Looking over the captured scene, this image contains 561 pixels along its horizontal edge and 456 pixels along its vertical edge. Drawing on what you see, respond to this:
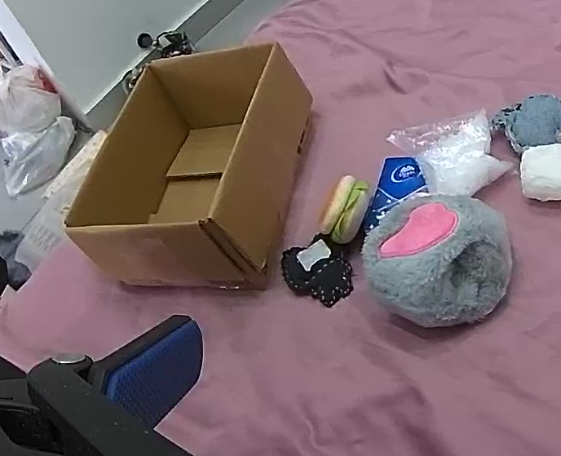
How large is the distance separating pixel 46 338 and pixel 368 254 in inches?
13.53

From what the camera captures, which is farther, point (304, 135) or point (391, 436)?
point (304, 135)

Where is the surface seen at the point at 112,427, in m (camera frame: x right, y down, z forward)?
(-0.023, 0.026, 0.075)

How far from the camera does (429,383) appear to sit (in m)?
0.371

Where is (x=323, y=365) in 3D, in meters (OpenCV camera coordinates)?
(0.028, 0.096, 0.418)

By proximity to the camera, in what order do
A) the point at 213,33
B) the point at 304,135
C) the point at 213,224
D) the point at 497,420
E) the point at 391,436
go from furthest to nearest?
1. the point at 213,33
2. the point at 304,135
3. the point at 213,224
4. the point at 391,436
5. the point at 497,420

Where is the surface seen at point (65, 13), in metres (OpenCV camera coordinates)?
(-0.571, -0.528, 1.431)

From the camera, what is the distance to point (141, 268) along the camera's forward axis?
0.497 m

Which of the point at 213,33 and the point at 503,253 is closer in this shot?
the point at 503,253

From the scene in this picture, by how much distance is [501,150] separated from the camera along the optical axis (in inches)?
17.91

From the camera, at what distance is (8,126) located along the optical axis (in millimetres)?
1493

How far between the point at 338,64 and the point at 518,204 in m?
0.264

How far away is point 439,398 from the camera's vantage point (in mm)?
362

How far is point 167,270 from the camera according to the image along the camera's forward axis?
0.489m

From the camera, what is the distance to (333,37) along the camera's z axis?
633mm

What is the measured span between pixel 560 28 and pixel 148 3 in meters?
1.320

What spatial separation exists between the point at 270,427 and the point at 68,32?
134.5 centimetres

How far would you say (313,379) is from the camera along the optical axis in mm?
415

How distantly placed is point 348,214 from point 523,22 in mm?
283

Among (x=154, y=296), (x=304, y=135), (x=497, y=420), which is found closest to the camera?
(x=497, y=420)

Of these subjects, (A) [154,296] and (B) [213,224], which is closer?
(B) [213,224]

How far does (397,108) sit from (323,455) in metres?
0.312

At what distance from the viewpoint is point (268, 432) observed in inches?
15.95
